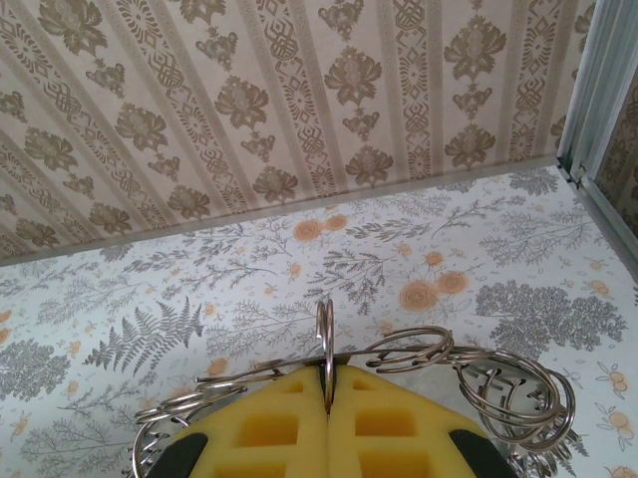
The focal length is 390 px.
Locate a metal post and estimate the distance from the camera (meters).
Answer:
[599, 80], 0.447 meters

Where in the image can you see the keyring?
(408, 351)

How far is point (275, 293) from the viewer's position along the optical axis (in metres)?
0.481

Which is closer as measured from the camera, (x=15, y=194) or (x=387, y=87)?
(x=387, y=87)

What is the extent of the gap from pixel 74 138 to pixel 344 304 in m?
0.423

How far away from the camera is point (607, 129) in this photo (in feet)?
1.567

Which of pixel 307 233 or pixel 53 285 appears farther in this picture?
pixel 53 285

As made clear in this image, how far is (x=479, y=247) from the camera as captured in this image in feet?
1.496

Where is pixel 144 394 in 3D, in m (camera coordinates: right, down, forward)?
(-0.198, 0.174, 0.429)

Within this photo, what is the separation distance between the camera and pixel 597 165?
19.91 inches

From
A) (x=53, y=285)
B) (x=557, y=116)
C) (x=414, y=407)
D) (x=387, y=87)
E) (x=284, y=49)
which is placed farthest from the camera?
(x=53, y=285)

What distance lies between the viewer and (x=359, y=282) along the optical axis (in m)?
0.463

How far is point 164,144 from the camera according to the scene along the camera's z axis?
0.528 metres

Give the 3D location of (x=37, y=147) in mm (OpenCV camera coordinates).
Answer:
(-390, -125, 527)

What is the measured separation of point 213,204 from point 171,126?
0.462ft

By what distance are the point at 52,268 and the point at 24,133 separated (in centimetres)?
21.6

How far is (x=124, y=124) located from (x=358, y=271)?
35.8cm

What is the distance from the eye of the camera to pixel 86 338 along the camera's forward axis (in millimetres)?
502

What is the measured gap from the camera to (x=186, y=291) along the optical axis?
20.31 inches
